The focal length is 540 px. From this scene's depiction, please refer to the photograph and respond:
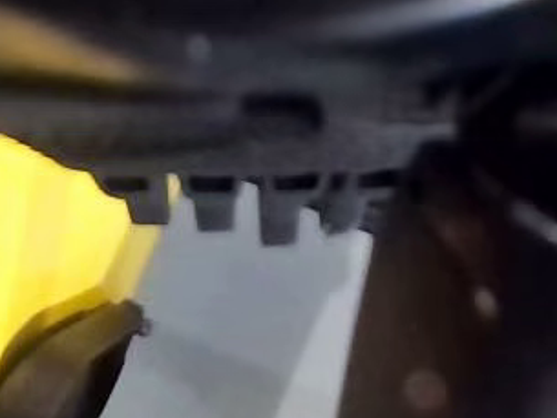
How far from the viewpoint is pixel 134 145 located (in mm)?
67

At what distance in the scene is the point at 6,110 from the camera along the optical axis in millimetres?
61

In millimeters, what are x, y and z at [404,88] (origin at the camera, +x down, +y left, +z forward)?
(-11, -12, 57)

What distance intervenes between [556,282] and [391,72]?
24 millimetres

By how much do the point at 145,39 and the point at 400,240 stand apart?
33mm

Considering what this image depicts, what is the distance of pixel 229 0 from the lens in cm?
5.0

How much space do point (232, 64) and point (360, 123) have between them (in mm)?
16

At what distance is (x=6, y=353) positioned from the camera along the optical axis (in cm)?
29.7

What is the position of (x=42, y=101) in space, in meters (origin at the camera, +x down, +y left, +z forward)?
(-0.011, 0.025, 0.059)

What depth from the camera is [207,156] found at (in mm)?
70

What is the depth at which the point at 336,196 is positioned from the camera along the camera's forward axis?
8.7cm

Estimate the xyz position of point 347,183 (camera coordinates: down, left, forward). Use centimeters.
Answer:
(-0.3, -1.0, 8.2)

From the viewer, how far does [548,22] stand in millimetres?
53

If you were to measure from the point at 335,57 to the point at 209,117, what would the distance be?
15 millimetres

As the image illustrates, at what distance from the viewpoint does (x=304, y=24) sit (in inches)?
2.02

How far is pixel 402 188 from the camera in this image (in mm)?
63
